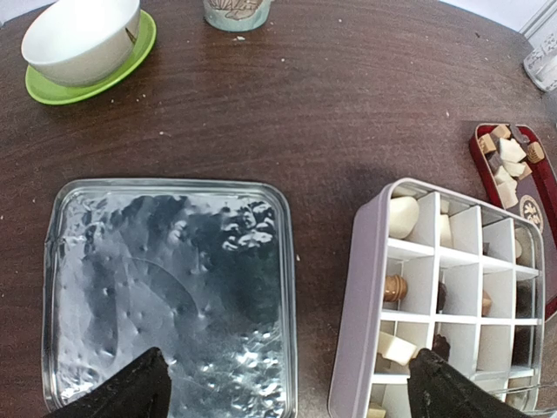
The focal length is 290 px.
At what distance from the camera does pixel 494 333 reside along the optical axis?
18.9cm

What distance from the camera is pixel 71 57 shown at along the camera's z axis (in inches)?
6.31

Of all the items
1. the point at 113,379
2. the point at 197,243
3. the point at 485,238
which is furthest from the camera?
the point at 485,238

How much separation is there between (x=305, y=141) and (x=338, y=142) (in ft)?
0.104

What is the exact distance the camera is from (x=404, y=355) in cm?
16.8

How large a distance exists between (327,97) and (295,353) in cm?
22.8

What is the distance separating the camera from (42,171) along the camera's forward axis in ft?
0.641

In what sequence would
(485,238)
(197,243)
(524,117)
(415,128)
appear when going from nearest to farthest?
1. (197,243)
2. (485,238)
3. (415,128)
4. (524,117)

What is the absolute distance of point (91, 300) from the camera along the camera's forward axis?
177 mm

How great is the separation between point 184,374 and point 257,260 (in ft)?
0.321

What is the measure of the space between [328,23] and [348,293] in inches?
12.33

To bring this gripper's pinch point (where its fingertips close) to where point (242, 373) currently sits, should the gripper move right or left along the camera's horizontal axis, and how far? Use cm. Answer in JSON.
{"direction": "left", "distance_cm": 3.2}

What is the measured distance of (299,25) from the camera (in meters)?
0.298

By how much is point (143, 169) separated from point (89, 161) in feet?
0.175

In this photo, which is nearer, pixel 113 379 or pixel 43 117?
pixel 113 379

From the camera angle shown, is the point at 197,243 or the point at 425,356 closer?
the point at 425,356

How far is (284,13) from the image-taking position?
0.988 ft

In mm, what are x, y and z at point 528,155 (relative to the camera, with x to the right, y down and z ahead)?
(332, -85, 301)

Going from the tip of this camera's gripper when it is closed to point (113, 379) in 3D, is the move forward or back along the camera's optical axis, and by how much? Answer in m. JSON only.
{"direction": "back", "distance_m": 0.026}

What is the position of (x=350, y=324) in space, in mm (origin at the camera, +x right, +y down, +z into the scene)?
(44, 73, 189)

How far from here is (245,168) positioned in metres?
0.230

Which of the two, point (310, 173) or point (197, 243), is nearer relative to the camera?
point (197, 243)

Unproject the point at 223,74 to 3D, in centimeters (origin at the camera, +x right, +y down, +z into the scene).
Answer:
(-6.0, -13.8, 25.5)

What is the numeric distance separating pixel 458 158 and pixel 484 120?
0.338 feet

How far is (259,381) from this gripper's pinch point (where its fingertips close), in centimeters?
11.1

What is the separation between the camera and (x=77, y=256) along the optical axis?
7.22 inches

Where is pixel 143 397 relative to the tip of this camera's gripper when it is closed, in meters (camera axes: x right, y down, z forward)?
(-0.047, 0.005, -0.018)
